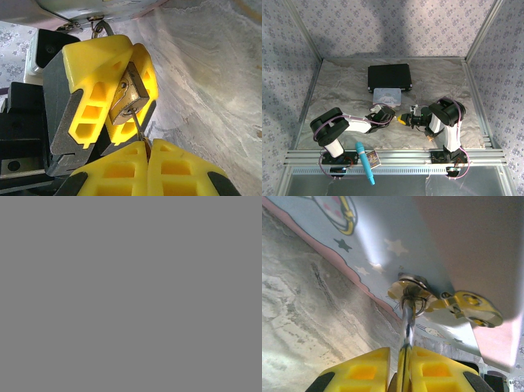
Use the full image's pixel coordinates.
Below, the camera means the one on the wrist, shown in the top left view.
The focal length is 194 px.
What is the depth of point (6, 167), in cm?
10.4
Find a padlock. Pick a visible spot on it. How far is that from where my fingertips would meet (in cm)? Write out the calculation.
Where the fingertips would meet: at (147, 150), depth ~ 9.4 cm
Padlock: at (129, 94), depth ~ 9.6 cm
Forward = object depth - fingertip depth = 9.6 - 9.4 = 0.2 cm
Right of the fingertips ~ -0.9 cm
Down from the fingertips ~ -2.7 cm
Straight-line distance = sqrt(forward**2 + right**2 + down**2) = sqrt(0.2**2 + (-0.9)**2 + (-2.7)**2) = 2.9 cm
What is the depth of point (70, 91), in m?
0.085
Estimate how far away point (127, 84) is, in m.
0.098
